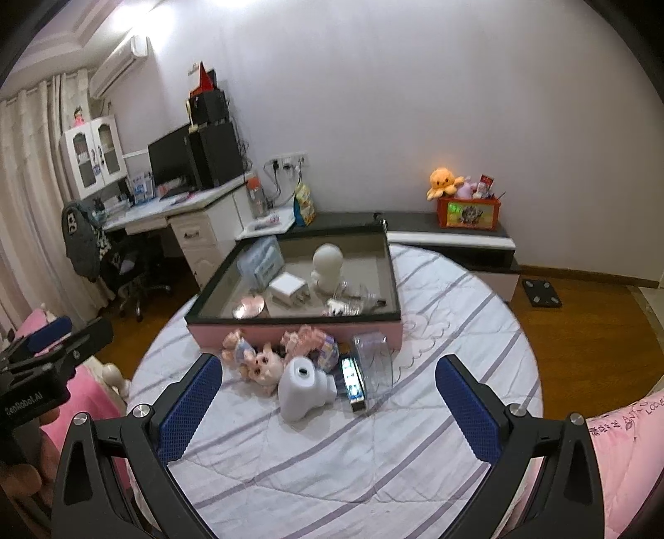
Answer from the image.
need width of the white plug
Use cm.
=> approx. 6.2 cm
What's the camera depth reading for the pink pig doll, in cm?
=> approx. 25.6 cm
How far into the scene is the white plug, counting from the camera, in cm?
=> approx. 37.4 cm
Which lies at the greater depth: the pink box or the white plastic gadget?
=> the pink box
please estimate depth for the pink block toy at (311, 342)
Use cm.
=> approx. 25.9 cm
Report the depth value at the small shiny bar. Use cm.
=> approx. 24.5 cm
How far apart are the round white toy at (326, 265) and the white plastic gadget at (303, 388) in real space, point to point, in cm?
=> approx. 18.6 cm
